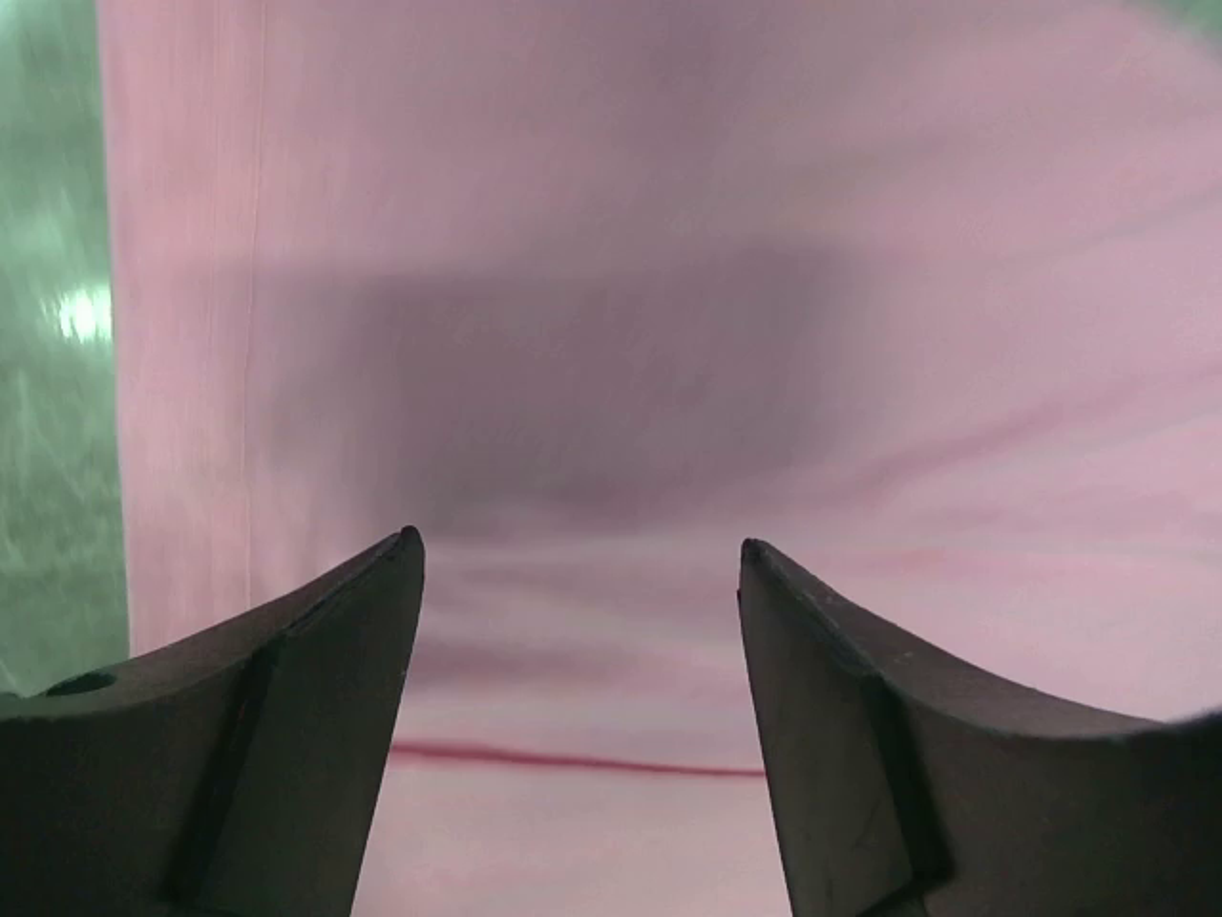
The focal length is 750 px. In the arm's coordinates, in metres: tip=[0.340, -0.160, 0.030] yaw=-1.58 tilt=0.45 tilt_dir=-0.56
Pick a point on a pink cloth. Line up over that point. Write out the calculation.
Pink cloth: at (596, 291)
Going straight down, the gripper lands at: (560, 499)
Gap right in the image: about 0.009 m
Gap up in the image: about 0.047 m
Image right, in the arm's axes = (cos(yaw), sin(yaw)) = (cos(-1.58), sin(-1.58)) = (-0.009, -1.000)
Image up, in the arm's axes = (-sin(yaw), cos(yaw)) = (1.000, -0.009)
Move = gap right * image right + gap up * image up = 0.009 * (-0.009, -1.000) + 0.047 * (1.000, -0.009) = (0.047, -0.009) m
Goal = tip + move = (0.340, -0.160) + (0.047, -0.009) = (0.387, -0.169) m
Distance to move = sqrt(0.047^2 + (-0.009)^2) = 0.048 m
Lined up to begin with (within 0.02 m)? 0.048 >= 0.02, so no
